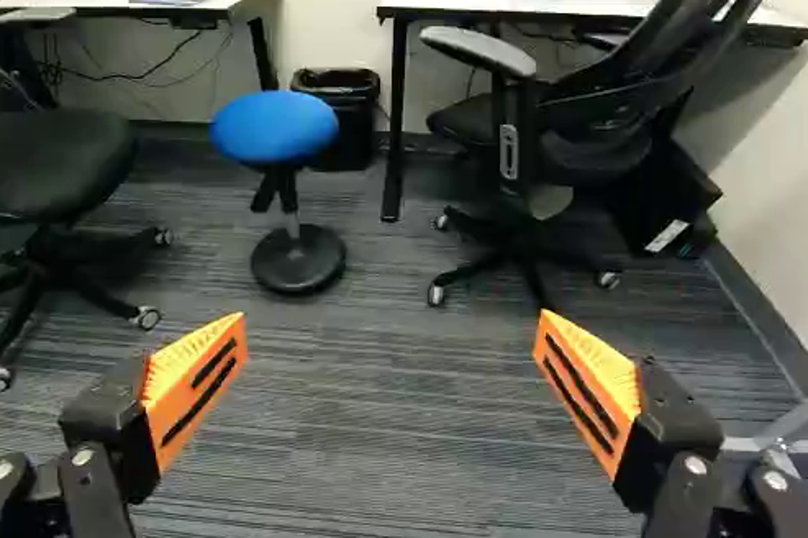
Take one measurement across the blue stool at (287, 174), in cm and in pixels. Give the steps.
Physical size ~ 59.5 cm
Opposite edges: (262, 92), (322, 286)
Apparent size = sqrt((322 - 262)**2 + (286 - 92)**2) = 203 px
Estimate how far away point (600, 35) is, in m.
1.139
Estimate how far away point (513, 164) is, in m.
0.870
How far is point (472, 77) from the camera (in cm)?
174.1
